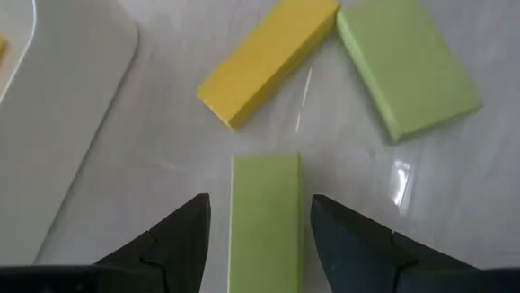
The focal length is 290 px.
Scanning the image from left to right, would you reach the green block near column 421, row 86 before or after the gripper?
after
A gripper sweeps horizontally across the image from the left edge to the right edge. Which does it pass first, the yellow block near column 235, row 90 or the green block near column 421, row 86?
the yellow block
